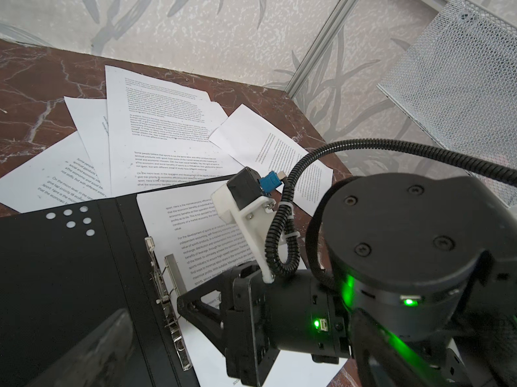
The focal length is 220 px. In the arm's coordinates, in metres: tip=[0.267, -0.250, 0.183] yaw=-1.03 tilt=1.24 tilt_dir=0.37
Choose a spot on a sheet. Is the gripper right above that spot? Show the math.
Sheet: pixel (55, 179)
Going straight down, the gripper lands at: (158, 370)
Error right in the image ≈ -0.159 m
Error up in the image ≈ 0.166 m
Image right, in the arm's axes = (cos(yaw), sin(yaw)) = (cos(-1.03), sin(-1.03)) = (0.515, -0.857)
Image up, in the arm's axes = (-sin(yaw), cos(yaw)) = (0.857, 0.515)
Move = error right × image right + error up × image up = -0.159 × (0.515, -0.857) + 0.166 × (0.857, 0.515) = (0.060, 0.222) m
Target = tip + move = (0.267, -0.250) + (0.060, 0.222) = (0.327, -0.028) m
Length of the move = √(0.060² + 0.222²) = 0.230 m
Lined up (within 0.02 m)? 0.230 ≥ 0.02, so no
